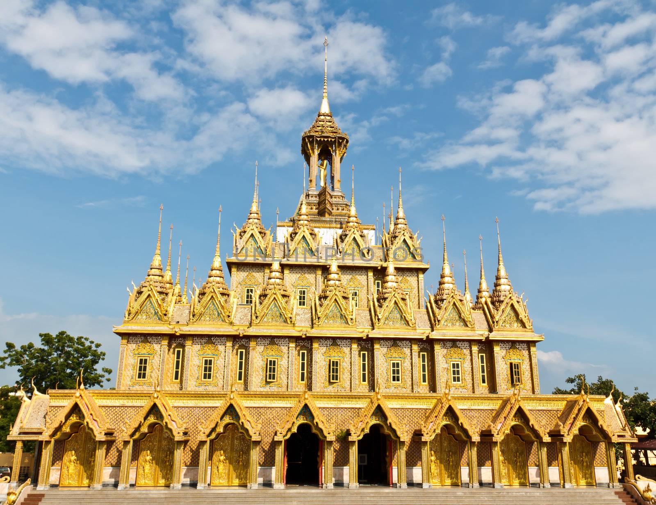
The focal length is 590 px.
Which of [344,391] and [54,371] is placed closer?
[344,391]

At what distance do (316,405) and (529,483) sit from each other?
11.5 metres

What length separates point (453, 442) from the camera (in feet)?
99.3

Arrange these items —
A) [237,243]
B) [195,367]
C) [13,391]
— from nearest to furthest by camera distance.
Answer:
1. [195,367]
2. [237,243]
3. [13,391]

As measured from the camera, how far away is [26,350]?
2069 inches

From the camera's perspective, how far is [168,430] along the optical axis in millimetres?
28516

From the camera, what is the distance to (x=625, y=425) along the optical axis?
104 feet

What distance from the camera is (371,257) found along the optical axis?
143ft

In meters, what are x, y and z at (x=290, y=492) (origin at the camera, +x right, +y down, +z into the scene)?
(-1.74, 11.05, 27.09)

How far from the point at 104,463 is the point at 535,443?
21.9 metres

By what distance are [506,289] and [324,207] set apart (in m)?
16.7

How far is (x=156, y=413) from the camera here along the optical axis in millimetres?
28688

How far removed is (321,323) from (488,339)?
33.5 ft

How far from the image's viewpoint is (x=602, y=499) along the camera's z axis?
28.2 metres

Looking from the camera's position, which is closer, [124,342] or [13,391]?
[124,342]

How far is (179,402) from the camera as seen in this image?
99.3 feet

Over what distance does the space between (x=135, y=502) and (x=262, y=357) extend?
10859 mm

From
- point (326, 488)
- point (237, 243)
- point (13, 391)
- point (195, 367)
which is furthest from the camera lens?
point (13, 391)

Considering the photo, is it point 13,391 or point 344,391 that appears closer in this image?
point 344,391

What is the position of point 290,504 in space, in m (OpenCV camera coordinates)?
(-1.66, 11.17, 26.09)

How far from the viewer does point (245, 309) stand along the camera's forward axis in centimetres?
3644

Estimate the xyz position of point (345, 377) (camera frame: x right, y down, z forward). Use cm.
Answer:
(104, 730, 3438)

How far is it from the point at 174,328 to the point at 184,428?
697cm
